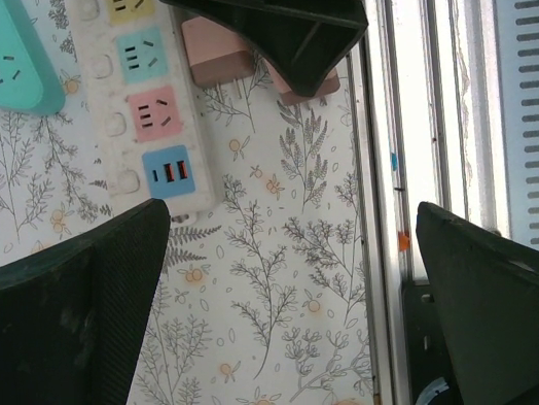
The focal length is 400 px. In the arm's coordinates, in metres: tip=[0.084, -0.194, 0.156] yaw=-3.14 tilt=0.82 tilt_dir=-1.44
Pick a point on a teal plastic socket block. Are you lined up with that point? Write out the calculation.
Teal plastic socket block: at (8, 74)
Where the gripper would land if lowered straight down: (319, 171)
Gap right in the picture: about -0.223 m
Gap up in the picture: about 0.070 m
Picture right, in the arm's axes = (cos(yaw), sin(yaw)) = (cos(-3.14), sin(-3.14)) = (-1.000, -0.002)
Picture up, in the arm's axes = (-sin(yaw), cos(yaw)) = (0.002, -1.000)
Move = gap right * picture right + gap up * picture up = -0.223 * (-1.000, -0.002) + 0.070 * (0.002, -1.000) = (0.223, -0.070) m
New position = tip + move = (0.084, -0.194) + (0.223, -0.070) = (0.307, -0.264) m
Length of the move = sqrt(0.223^2 + (-0.070)^2) = 0.234 m
Lined up (within 0.02 m)? 0.234 >= 0.02, so no
